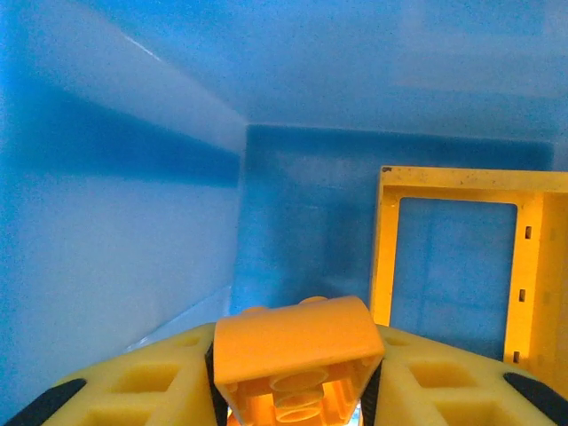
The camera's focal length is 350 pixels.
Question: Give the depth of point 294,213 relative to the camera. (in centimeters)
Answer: 15.3 centimeters

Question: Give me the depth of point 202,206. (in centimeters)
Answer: 12.8 centimeters

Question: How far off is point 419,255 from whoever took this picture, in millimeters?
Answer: 143 millimeters

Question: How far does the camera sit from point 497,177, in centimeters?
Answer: 10.7 centimeters

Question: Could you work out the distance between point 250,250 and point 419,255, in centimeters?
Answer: 7.3 centimeters

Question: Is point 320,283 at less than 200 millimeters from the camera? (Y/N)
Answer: Y

